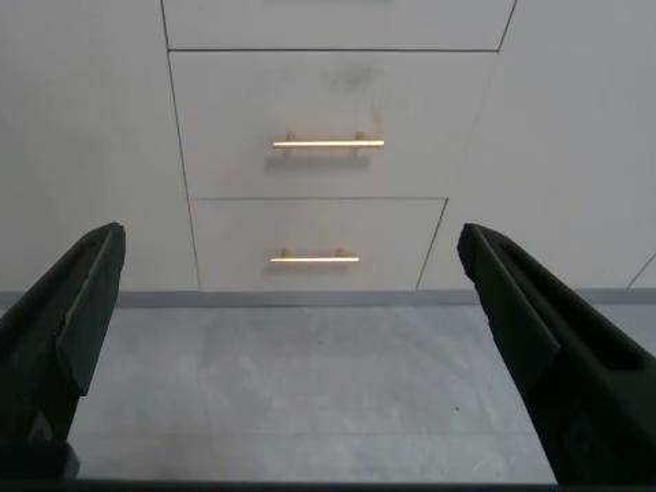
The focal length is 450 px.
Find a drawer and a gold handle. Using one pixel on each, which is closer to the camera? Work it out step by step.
Drawer: pixel (380, 230), depth ≈ 74.0 cm
Gold handle: pixel (362, 142), depth ≈ 60.1 cm
Compare the depths: 60.1 < 74.0
Closer to the camera: gold handle
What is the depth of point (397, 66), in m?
0.546
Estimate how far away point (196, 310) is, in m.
0.893
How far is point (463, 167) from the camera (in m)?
0.657
